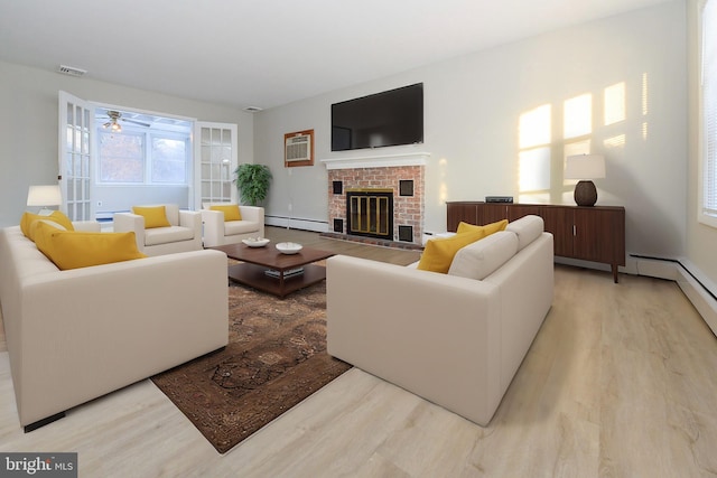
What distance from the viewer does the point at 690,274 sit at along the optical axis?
110 inches

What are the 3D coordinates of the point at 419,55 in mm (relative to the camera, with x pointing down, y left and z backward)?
(-2476, -823, -4559)

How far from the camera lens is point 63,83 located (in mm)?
5152

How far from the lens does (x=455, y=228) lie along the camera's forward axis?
13.9 ft

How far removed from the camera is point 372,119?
18.3 ft

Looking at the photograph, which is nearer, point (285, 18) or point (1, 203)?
point (285, 18)

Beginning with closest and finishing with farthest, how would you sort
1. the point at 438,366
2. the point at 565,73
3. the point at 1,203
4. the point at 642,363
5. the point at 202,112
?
the point at 438,366 < the point at 642,363 < the point at 565,73 < the point at 1,203 < the point at 202,112

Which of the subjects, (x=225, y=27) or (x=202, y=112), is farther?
(x=202, y=112)

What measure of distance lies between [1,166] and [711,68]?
7.74 metres

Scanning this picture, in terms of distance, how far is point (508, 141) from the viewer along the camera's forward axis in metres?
4.25

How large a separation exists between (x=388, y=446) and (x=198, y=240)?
3968 millimetres

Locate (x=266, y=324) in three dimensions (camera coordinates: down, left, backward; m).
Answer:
(0.56, 0.61, -2.24)

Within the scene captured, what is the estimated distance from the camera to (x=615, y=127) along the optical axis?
3504 mm

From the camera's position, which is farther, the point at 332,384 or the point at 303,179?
the point at 303,179

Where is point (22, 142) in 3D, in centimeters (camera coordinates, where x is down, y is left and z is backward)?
(-137, 478, -482)

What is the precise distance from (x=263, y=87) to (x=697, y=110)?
5695 mm

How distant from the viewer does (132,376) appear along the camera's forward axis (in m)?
1.47

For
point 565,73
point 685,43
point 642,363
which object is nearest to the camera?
point 642,363

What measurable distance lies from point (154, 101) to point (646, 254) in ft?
25.1

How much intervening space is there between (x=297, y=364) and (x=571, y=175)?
10.2 feet

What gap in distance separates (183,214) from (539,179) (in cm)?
456

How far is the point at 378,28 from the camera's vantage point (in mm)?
3756

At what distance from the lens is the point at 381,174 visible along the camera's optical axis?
5500 millimetres
